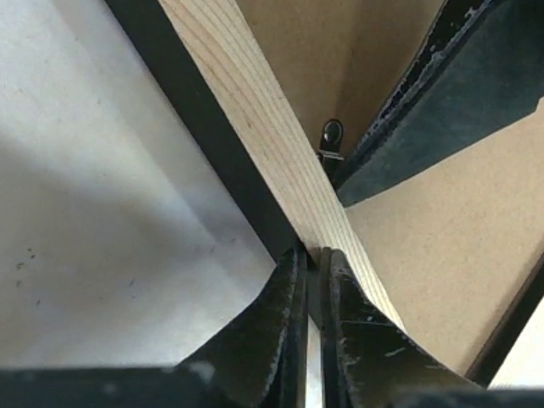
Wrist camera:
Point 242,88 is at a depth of 12 cm.
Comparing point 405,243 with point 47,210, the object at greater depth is point 405,243.
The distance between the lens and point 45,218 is 12 cm.
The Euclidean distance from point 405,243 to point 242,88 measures 9 cm.
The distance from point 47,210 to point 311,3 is 8 cm.
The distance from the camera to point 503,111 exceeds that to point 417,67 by 2 cm.
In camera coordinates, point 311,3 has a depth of 15 cm.
